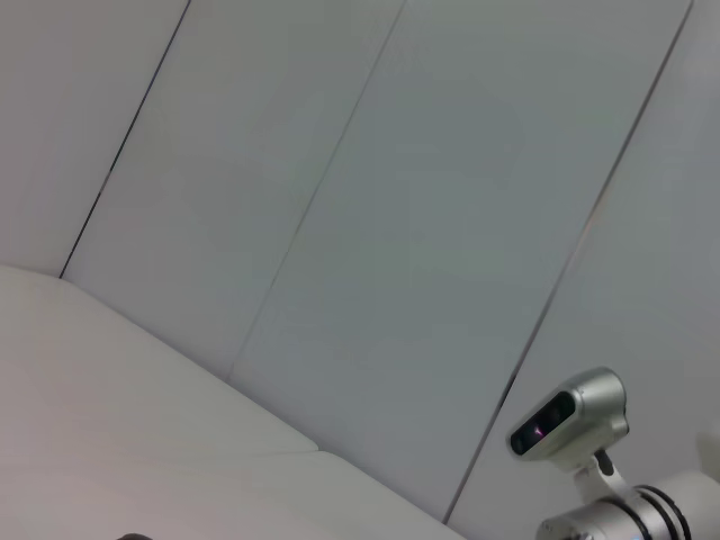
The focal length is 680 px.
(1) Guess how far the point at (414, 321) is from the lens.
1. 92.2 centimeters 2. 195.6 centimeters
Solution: 1
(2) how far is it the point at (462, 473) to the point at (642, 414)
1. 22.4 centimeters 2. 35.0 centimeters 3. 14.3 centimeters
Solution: 1
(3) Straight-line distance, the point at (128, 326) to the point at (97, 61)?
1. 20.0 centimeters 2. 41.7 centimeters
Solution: 2
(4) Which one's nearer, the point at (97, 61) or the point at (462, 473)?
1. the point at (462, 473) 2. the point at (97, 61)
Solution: 1
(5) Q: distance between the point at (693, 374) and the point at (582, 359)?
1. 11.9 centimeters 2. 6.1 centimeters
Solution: 1
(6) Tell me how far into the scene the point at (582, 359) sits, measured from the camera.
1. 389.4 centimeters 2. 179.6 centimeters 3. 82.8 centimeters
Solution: 3
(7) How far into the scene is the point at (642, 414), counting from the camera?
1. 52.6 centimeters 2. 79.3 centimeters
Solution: 2
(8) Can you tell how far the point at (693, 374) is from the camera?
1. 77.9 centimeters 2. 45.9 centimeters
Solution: 1
